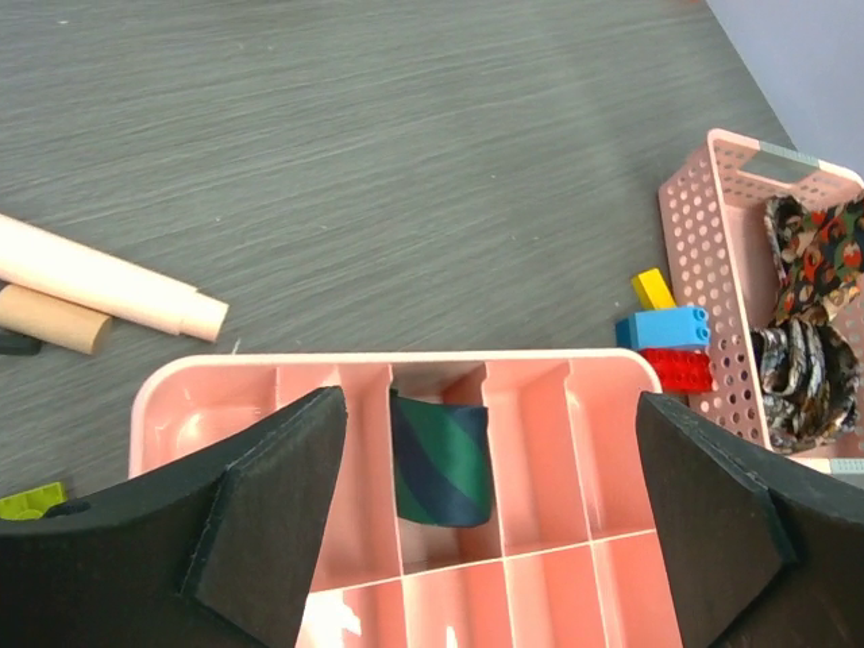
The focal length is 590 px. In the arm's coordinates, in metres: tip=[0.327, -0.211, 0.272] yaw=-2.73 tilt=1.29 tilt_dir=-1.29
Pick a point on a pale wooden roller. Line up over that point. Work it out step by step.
Pale wooden roller: pixel (60, 263)
Where the gripper would land: (330, 497)
Error right in the image: about -0.163 m
Error up in the image: about 0.112 m
Image right, in the arm's axes = (cos(yaw), sin(yaw)) = (cos(-2.73), sin(-2.73)) = (-0.916, -0.400)
Image up, in the arm's axes = (-sin(yaw), cos(yaw)) = (0.400, -0.916)
Move = error right * image right + error up * image up = -0.163 * (-0.916, -0.400) + 0.112 * (0.400, -0.916) = (0.194, -0.037) m
Target = tip + move = (0.327, -0.211) + (0.194, -0.037) = (0.521, -0.248) m
Length of the move = sqrt(0.194^2 + (-0.037)^2) = 0.197 m
Lined up before moving (within 0.02 m)? 0.197 >= 0.02, so no
